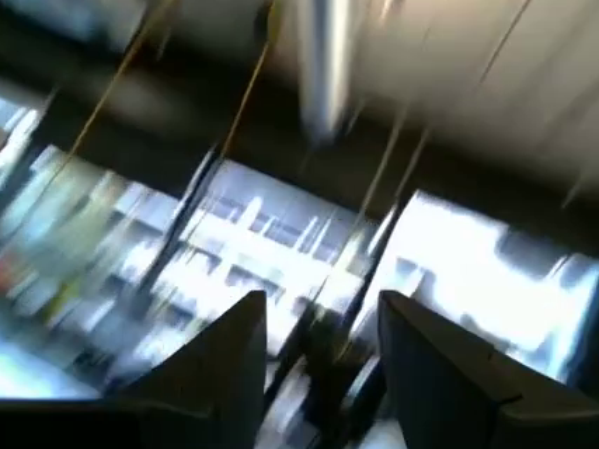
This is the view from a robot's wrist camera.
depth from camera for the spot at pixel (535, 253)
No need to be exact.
8 feet
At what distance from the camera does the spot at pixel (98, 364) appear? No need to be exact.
8 feet
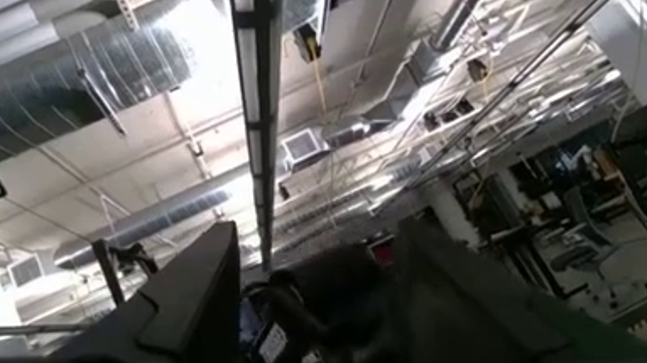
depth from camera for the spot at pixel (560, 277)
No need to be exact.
18 feet
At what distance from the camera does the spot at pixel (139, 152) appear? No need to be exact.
13 feet
